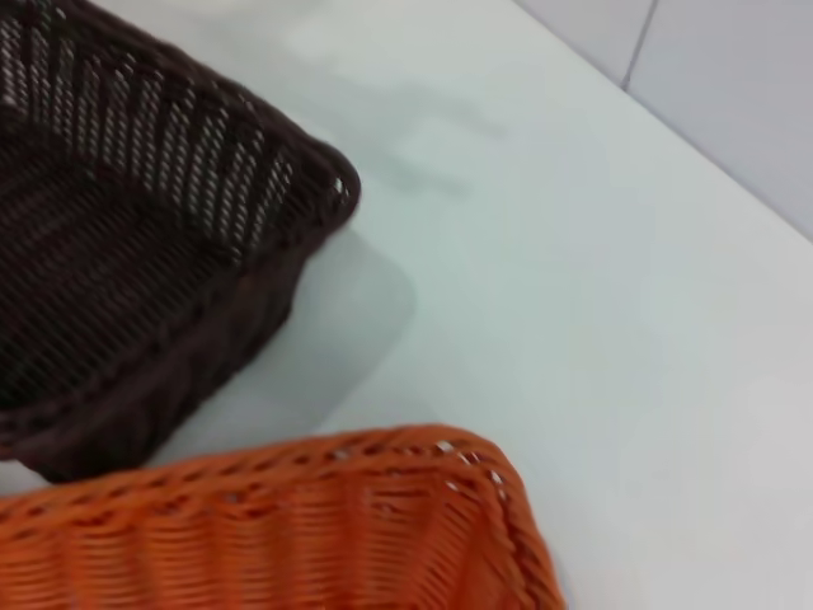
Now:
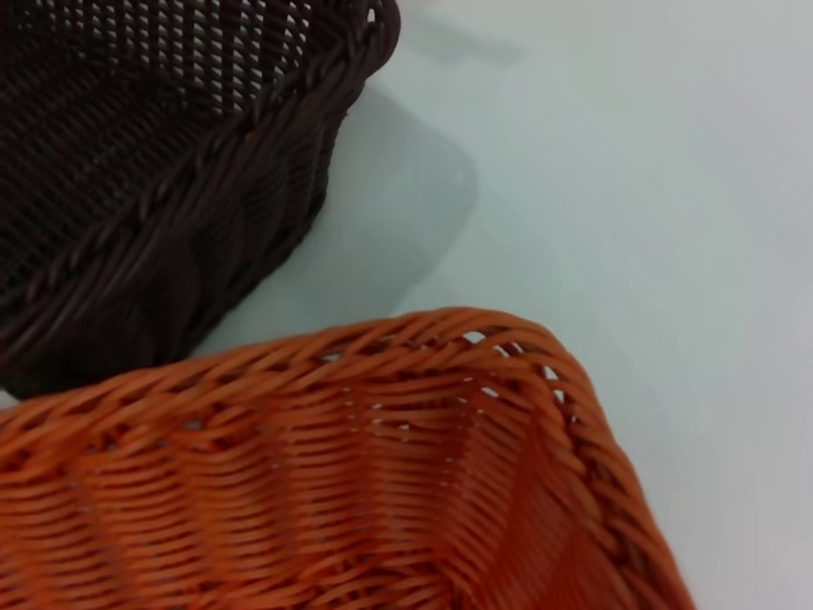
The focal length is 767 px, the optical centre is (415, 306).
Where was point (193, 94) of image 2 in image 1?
[187, 218]
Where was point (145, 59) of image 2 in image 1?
[148, 186]
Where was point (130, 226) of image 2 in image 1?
[153, 348]
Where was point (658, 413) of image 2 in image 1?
[544, 498]
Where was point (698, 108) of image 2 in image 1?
[591, 250]
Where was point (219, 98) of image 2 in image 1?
[209, 223]
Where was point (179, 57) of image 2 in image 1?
[178, 189]
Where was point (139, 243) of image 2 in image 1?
[159, 361]
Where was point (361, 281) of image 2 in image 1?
[317, 379]
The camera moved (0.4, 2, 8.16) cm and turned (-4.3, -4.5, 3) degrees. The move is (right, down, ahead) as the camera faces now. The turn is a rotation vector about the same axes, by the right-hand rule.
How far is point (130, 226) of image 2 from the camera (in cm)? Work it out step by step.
In image 1: (153, 348)
Lens distortion: small
Without the rotation = (153, 348) rotated by (4.3, 4.5, -3) degrees = (220, 302)
Parallax in x = 220 - 130 = 90 px
Pixels from centre = 220 - 415 = -195 px
Depth = (focal length * move right - pixels from centre * move ahead) / parallax = (767 * 0.4 - (-195) * 8.16) / 90 = (306.8 - (-1591.2)) / 90 = 1898 / 90 = 21.1 cm
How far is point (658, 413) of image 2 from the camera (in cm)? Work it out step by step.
In image 1: (544, 498)
Lens distortion: small
Without the rotation = (544, 498) rotated by (4.3, 4.5, -3) degrees = (613, 432)
Parallax in x = 613 - 658 = -45 px
Pixels from centre = 613 - 415 = 198 px
Depth = (focal length * move right - pixels from centre * move ahead) / parallax = (767 * 0.4 - 198 * 8.16) / (-45) = (306.8 - 1615.68) / (-45) = -1308.88 / (-45) = 29.1 cm
